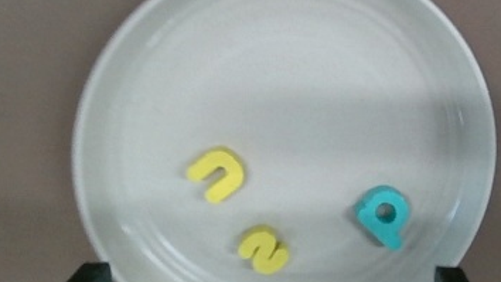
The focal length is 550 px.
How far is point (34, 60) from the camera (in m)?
0.263
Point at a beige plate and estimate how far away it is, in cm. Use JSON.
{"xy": [282, 48], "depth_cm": 26.9}
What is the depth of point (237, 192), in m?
0.278
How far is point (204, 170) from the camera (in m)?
0.271
